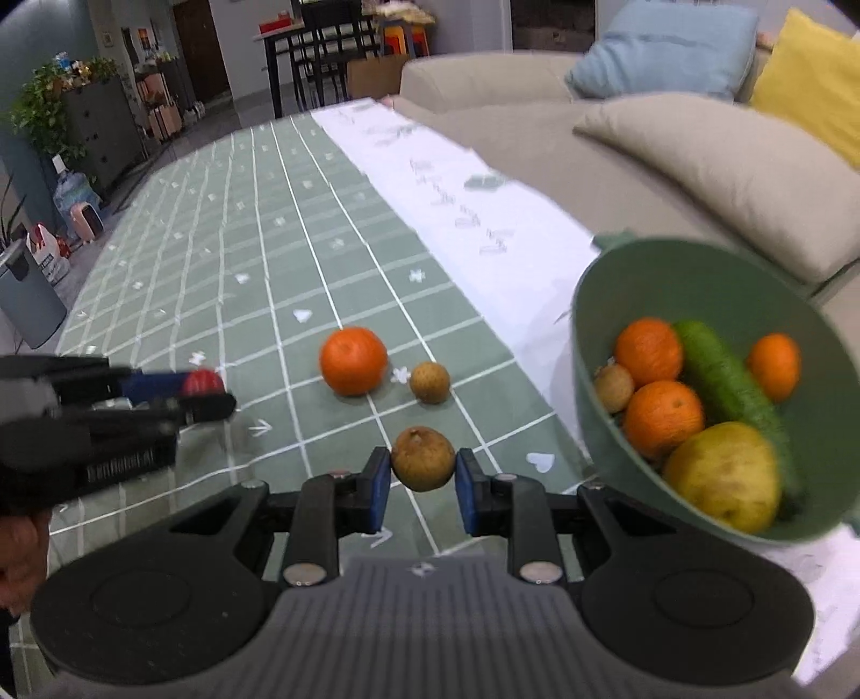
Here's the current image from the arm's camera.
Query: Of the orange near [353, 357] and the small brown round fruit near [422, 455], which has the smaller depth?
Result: The nearer one is the small brown round fruit.
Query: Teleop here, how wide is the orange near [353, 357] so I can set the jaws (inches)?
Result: Looks like 1.6 inches.
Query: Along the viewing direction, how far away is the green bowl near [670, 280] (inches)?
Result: Estimated at 8.6 inches.
